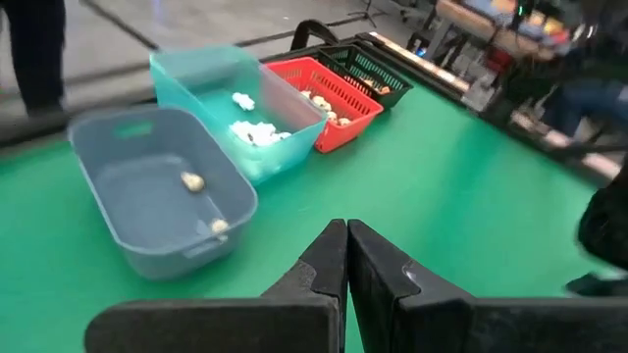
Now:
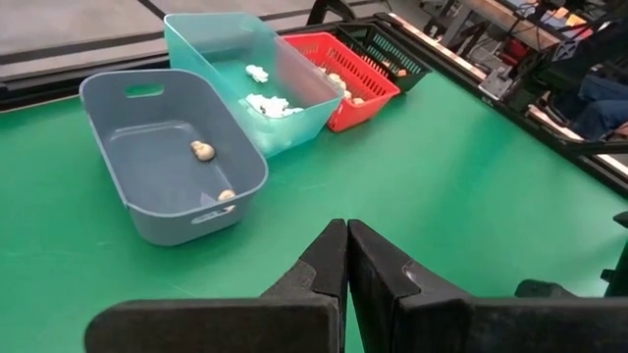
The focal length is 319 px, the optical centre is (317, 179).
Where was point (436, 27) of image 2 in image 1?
[419, 41]
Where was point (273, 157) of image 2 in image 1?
[263, 183]
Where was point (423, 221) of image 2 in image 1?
[416, 235]
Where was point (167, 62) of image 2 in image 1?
[154, 97]
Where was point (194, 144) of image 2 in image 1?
[184, 177]
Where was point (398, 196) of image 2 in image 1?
[390, 212]
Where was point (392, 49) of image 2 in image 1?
[375, 68]
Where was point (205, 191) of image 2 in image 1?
[198, 223]
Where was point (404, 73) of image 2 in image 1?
[388, 89]
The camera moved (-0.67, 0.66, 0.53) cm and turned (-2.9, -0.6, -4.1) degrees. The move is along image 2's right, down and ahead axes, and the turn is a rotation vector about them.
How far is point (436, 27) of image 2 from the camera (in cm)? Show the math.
In image 1: (419, 41)
Lens distortion: small
Corrected for the turn = (419, 41) rotated by (2.9, 0.6, 4.1) degrees = (436, 29)
Shift in y = 29 − 27 = 2 px, too small to triangulate
Estimated depth ≈ 248.7 cm
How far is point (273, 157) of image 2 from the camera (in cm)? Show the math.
In image 1: (263, 183)
Lens distortion: small
Corrected for the turn = (263, 183) rotated by (2.9, 0.6, 4.1) degrees = (267, 163)
Shift in x = 267 − 273 = -6 px, too small to triangulate
Estimated depth ≈ 34.9 cm
